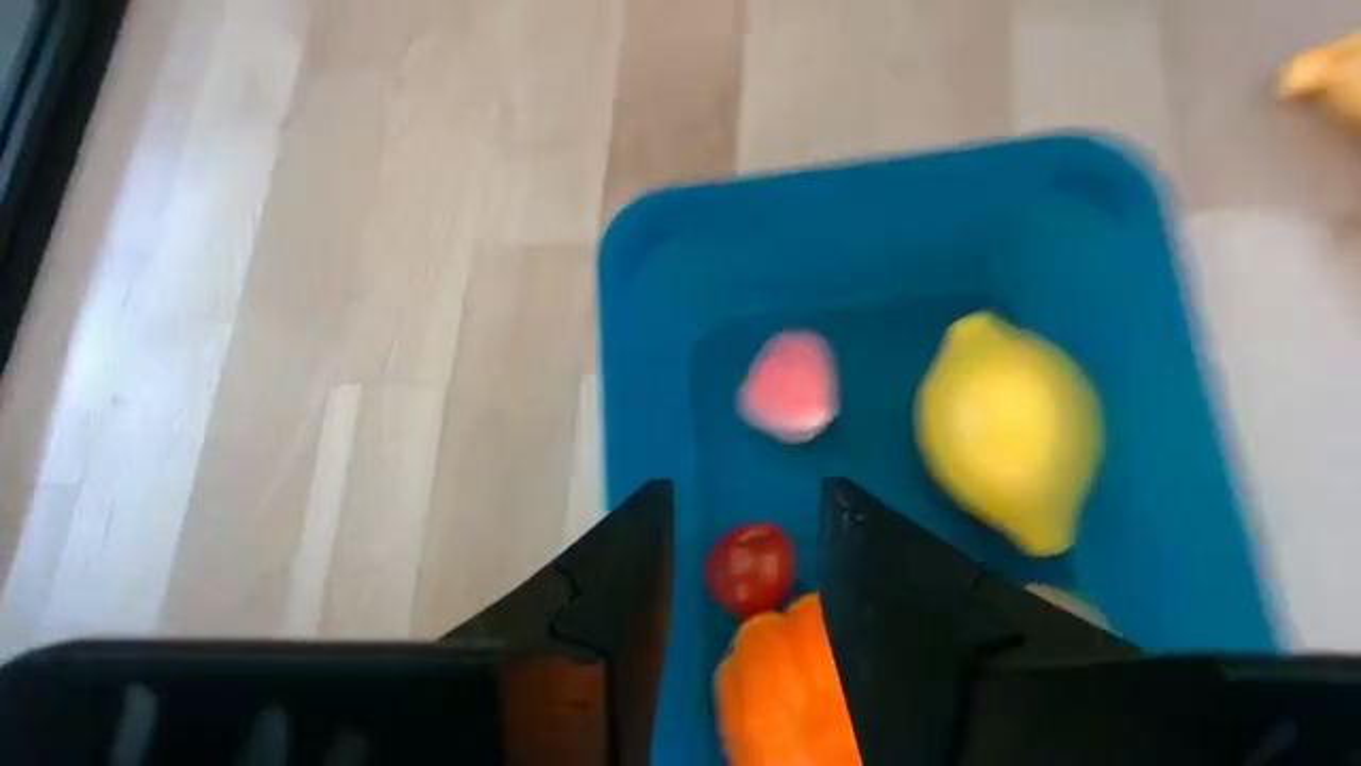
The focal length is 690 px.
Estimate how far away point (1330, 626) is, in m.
0.18
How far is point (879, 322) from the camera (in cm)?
21.6
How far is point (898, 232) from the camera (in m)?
0.18
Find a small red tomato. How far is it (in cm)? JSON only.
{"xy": [749, 564], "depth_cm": 18.5}
